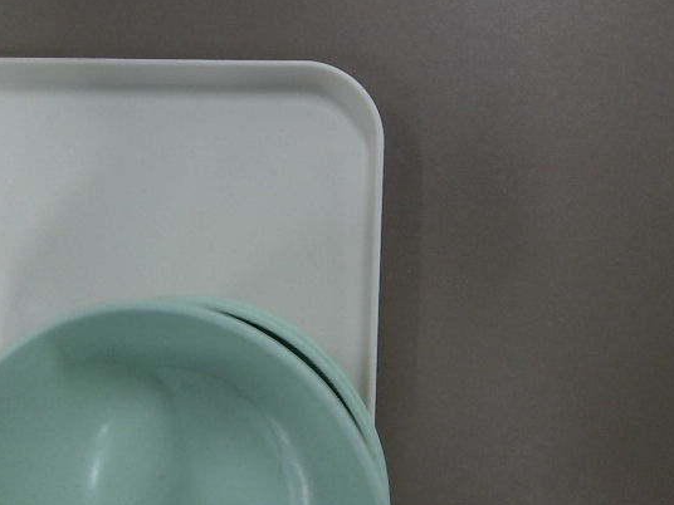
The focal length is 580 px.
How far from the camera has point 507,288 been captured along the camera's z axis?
0.247 meters

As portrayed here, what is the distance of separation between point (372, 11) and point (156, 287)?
0.154 meters

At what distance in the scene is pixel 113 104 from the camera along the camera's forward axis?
0.260 meters

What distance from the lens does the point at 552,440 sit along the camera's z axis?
0.802 ft

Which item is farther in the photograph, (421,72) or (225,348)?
(421,72)

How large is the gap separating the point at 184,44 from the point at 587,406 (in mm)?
235

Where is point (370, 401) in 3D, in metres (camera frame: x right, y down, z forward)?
(0.014, 0.061, 0.242)

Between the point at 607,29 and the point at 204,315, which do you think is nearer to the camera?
the point at 204,315

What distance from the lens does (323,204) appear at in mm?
251

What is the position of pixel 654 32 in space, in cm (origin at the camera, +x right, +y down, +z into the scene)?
(13.6, -9.4, 24.5)

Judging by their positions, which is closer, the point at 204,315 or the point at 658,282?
the point at 204,315

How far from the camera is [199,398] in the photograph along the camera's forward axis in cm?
22.5

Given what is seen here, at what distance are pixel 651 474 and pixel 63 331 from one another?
23.6 centimetres

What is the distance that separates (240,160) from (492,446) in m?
0.163

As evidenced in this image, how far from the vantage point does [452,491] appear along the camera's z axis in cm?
24.7

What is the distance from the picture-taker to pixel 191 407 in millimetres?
226

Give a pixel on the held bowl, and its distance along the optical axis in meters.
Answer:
[149,437], 0.225 meters

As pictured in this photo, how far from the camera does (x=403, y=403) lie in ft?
0.817
